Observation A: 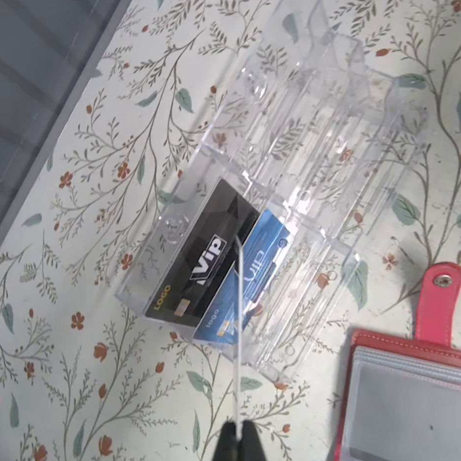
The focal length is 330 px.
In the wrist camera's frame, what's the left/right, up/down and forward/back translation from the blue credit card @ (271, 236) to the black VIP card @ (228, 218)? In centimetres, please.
2.8 cm to the left, then 1.0 cm up, then 1.0 cm back.

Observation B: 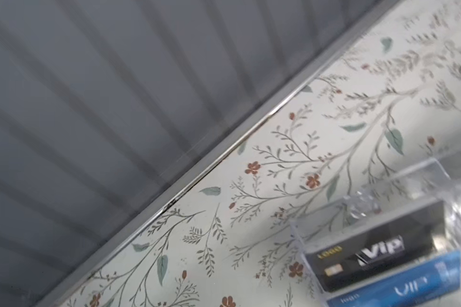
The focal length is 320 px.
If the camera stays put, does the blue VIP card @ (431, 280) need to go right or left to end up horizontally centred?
Left.

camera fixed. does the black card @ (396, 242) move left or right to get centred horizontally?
Left.

